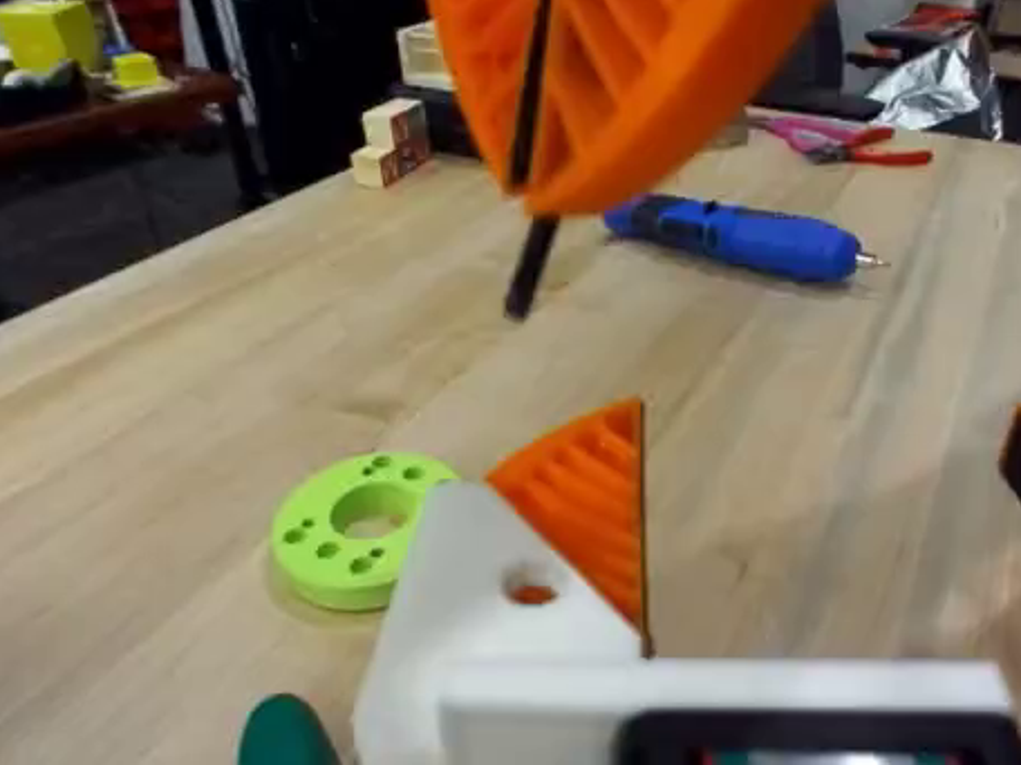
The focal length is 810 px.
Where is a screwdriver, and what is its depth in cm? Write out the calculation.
Position in the image: (791, 247)
Edges: (741, 264), (750, 209)
Apparent size = √((750 − 741)² + (264 − 209)²) = 56 px
True size ≈ 4.2 cm
Depth = focal length × true size / apparent size = 810 × 4.2 / 56 = 60.8 cm
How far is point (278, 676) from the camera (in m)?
0.326
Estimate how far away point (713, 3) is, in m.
0.102
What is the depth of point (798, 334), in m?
0.551
